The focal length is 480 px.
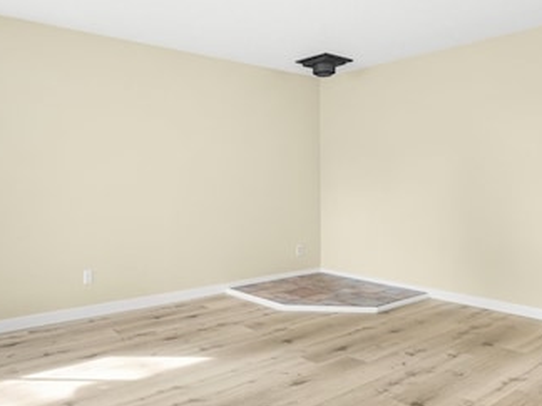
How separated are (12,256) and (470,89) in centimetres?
427

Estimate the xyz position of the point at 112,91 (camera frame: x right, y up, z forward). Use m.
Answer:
(-1.42, 1.01, 4.17)

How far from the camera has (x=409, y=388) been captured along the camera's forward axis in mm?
2813

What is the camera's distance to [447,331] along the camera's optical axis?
12.7 feet

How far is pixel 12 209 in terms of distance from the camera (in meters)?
3.66

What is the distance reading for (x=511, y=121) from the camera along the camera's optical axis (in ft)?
14.2

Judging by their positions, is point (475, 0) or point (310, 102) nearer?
point (475, 0)

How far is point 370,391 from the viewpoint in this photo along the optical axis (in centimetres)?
276

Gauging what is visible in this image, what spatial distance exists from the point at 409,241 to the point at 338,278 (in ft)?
3.08

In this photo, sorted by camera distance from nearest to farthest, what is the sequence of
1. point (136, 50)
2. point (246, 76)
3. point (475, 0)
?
point (475, 0) → point (136, 50) → point (246, 76)

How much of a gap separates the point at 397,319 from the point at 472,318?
65cm

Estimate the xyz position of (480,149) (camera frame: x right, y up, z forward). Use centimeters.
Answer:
(193, 51, 456)

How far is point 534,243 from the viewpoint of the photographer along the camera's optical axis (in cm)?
424

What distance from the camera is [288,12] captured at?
363 centimetres

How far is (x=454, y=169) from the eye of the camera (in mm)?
4746

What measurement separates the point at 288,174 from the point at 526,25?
108 inches

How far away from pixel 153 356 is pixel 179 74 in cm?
269

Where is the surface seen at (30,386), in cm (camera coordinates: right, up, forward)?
(-138, -105, 272)

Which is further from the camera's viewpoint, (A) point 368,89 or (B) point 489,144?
(A) point 368,89

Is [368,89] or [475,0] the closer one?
[475,0]

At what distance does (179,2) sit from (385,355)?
2864mm

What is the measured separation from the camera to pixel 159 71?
446cm

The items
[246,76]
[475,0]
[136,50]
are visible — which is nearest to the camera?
[475,0]
